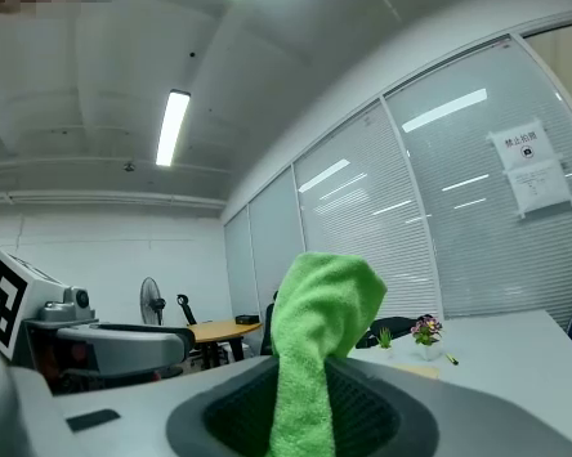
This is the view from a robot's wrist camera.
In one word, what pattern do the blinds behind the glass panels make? Stripes
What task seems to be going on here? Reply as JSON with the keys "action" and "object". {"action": "holding up", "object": "green cloth"}
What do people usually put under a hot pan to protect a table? A trivet or heatproof mat
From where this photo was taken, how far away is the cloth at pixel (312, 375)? 8 centimetres
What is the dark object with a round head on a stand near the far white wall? It is an electric fan.
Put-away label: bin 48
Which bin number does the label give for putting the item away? Bin 48
